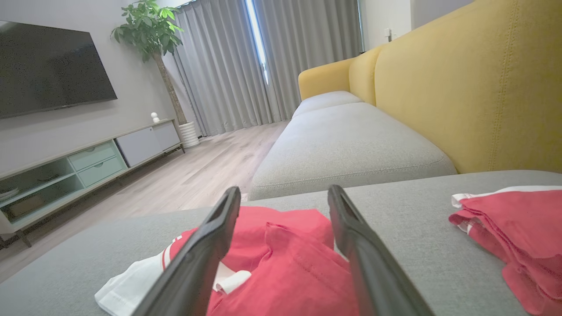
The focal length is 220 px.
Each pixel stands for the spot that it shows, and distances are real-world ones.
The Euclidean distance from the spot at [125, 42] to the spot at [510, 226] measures 379 cm.
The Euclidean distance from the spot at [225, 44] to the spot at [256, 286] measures 396 cm.
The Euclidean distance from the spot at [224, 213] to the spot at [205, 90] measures 412 cm.
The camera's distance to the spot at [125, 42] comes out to 271 cm.
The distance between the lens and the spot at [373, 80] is 143 cm.
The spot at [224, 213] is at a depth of 9 cm.
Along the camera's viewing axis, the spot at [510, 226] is 19 cm out.
